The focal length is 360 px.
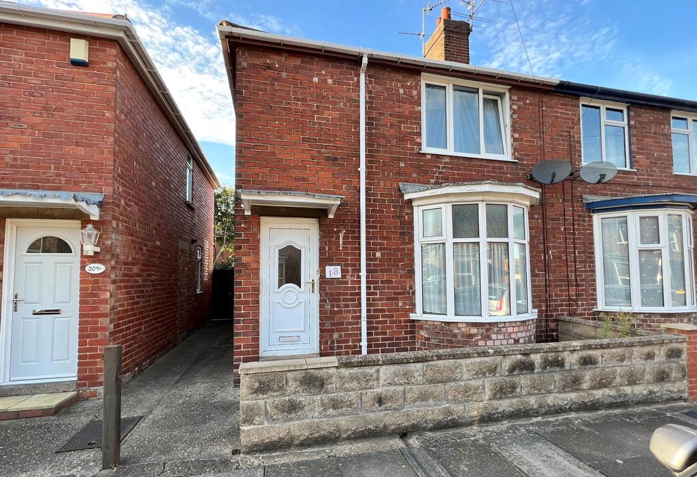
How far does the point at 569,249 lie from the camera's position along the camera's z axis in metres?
6.70

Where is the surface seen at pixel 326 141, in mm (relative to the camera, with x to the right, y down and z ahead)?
(-358, -1574, 5750)

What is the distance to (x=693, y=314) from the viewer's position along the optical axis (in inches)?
254

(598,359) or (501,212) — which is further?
(501,212)

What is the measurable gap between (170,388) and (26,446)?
1743 mm

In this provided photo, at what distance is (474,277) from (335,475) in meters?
3.63

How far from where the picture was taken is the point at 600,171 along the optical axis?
6648 millimetres

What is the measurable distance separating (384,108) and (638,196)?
17.0 feet

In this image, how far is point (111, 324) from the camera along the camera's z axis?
4906mm

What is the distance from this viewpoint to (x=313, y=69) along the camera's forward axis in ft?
18.9

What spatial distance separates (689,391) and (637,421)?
1.22 meters

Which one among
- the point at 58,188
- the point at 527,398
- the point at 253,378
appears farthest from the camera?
the point at 58,188

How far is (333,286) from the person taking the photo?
18.4ft

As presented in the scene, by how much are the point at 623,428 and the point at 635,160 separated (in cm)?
585

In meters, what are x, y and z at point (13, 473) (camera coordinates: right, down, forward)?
(-2.85, 2.01, 3.03)

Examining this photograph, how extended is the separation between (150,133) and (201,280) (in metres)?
5.65

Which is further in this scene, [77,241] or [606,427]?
[77,241]

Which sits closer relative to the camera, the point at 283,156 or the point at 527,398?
the point at 527,398

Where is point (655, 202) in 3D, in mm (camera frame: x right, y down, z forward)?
(5465, -643, 6336)

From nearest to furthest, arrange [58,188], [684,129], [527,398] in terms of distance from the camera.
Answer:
[527,398]
[58,188]
[684,129]

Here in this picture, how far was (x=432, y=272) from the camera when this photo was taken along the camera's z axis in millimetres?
5832

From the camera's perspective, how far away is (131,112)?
5.63 m

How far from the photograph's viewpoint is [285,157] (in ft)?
18.2
